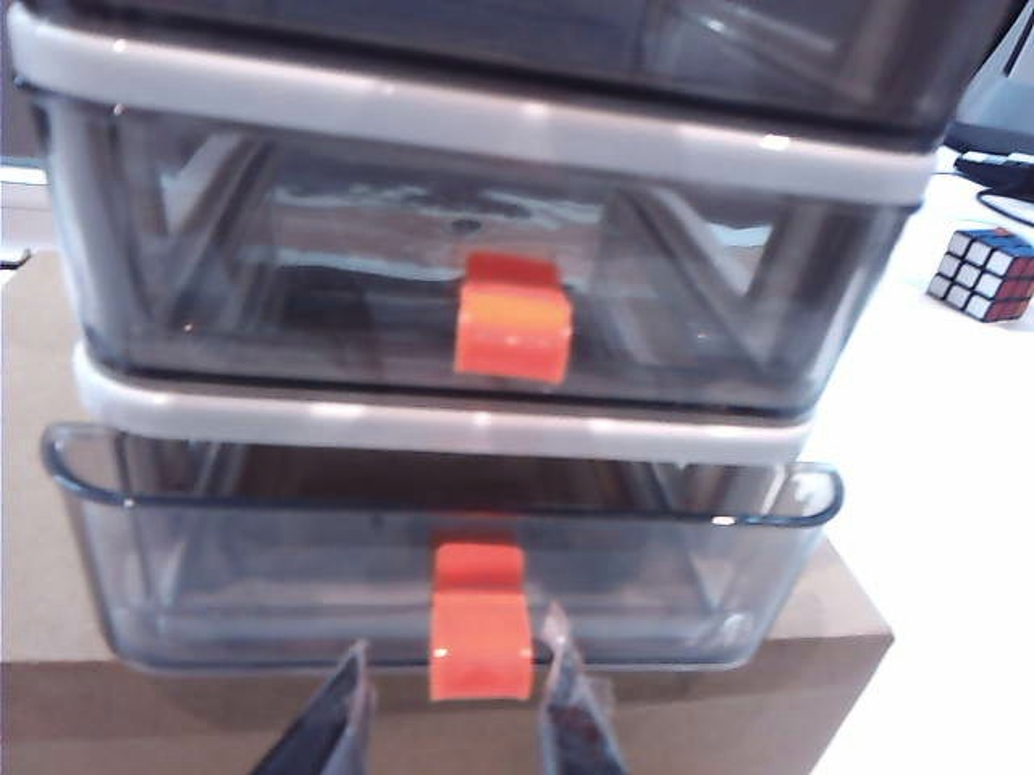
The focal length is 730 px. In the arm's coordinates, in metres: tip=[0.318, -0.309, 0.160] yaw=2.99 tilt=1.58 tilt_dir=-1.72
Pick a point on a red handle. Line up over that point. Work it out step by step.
Red handle: pixel (480, 645)
Spot straight below the gripper: below the picture
Offset right in the picture ≈ 0.004 m
Offset up in the picture ≈ 0.021 m
Picture right, in the arm's axes = (cos(yaw), sin(yaw)) = (cos(2.99), sin(2.99)) = (-0.989, 0.151)
Picture up, in the arm's axes = (-sin(yaw), cos(yaw)) = (-0.151, -0.989)
Move = offset right × picture right + offset up × picture up = 0.004 × (-0.989, 0.151) + 0.021 × (-0.151, -0.989) = (-0.007, -0.020) m
New position = tip + move = (0.318, -0.309) + (-0.007, -0.020) = (0.311, -0.329) m
Distance to move = √((-0.007)² + (-0.020)²) = 0.021 m
Lined up to begin with (within 0.02 m)? 0.021 ≥ 0.02, so no
